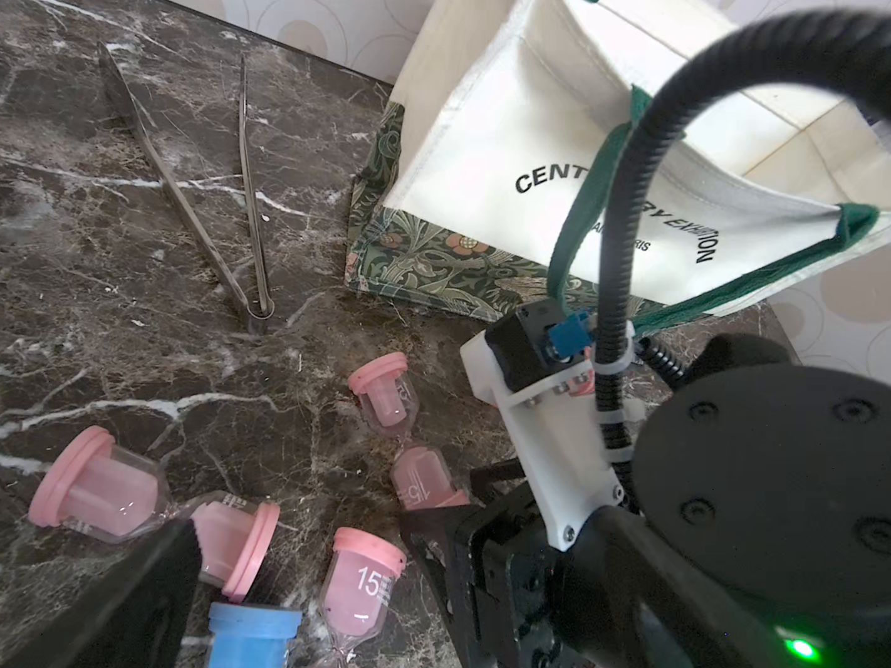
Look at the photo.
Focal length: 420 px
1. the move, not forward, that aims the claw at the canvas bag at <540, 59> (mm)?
67 mm right, then 95 mm up
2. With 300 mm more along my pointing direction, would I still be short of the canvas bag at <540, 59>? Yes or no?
no
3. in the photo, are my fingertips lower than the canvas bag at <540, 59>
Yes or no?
yes
